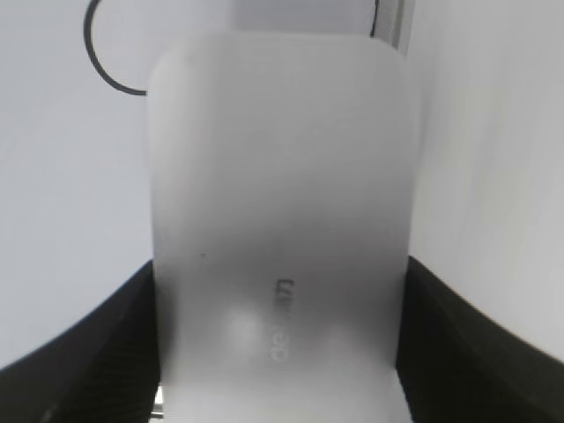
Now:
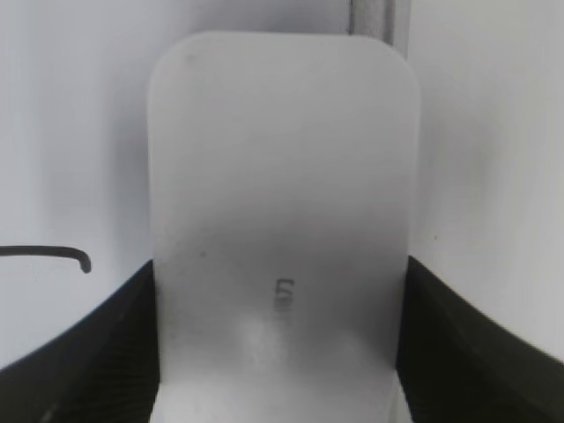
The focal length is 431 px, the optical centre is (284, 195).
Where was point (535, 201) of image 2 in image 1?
[543, 23]
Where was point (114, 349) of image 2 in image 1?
on the gripper
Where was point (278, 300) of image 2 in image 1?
moved
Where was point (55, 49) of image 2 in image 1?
out of view
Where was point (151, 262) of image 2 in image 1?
on the gripper
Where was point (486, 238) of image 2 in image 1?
[507, 46]
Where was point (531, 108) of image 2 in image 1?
out of view
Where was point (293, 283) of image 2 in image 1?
moved
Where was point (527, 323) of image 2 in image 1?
[528, 117]
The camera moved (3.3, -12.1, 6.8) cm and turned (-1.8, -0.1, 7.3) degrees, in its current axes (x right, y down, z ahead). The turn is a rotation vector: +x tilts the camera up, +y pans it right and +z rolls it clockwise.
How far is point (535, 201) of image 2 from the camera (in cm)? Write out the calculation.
Match in image 1: (543, 23)
Lens distortion: small
Corrected for the turn = (543, 23) rotated by (1.8, 0.1, -7.3) degrees = (523, -25)
Parallax in y = -25 − 201 = -226 px
Pixels from centre = -25 − 195 = -220 px
Depth = (focal length × move down − pixels from centre × move ahead) ÷ parallax = (431 × (-12.1) − (-220) × 6.8) ÷ (-226) = (-5215.1 − (-1496)) ÷ (-226) = -3719.1 ÷ (-226) = 16.5 cm
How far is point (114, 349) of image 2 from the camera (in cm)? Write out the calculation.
Match in image 1: it moves with the camera, so can't triangulate
Estimated depth ≈ 7.7 cm
